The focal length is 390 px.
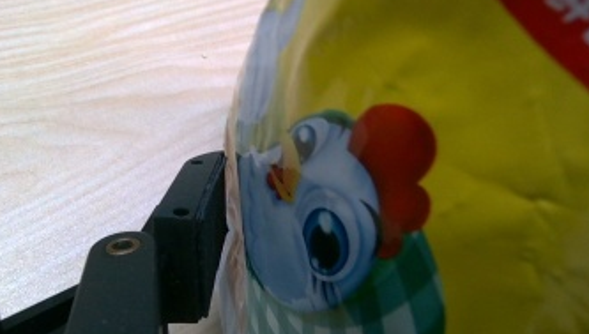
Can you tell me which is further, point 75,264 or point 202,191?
point 75,264

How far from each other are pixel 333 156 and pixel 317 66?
0.050 ft

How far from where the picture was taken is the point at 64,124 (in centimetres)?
14.6

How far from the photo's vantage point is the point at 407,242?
5.3 cm

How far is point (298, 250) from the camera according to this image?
6.8 centimetres

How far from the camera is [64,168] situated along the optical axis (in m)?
0.14

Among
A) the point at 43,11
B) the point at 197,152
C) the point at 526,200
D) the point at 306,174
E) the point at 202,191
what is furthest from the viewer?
the point at 43,11

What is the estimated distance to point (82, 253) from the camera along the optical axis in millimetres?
120

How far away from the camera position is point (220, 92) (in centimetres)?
18.1

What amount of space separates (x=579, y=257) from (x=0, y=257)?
141mm

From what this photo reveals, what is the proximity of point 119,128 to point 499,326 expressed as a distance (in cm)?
14.7

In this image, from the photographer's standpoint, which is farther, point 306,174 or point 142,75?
point 142,75

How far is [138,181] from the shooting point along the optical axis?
0.14m

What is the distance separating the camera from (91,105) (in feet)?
0.51

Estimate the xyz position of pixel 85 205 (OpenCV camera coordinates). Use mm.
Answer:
(-73, 14, 129)

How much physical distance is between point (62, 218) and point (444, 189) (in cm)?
12.4

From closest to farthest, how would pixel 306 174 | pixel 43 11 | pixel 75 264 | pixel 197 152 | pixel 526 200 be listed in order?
pixel 526 200
pixel 306 174
pixel 75 264
pixel 197 152
pixel 43 11

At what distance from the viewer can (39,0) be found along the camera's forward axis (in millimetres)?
182

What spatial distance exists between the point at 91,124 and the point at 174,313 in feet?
0.33

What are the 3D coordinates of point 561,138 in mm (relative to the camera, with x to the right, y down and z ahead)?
(29, -3, 43)

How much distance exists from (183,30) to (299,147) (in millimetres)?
160

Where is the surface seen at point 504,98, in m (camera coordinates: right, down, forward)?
(0.025, -0.008, 0.046)
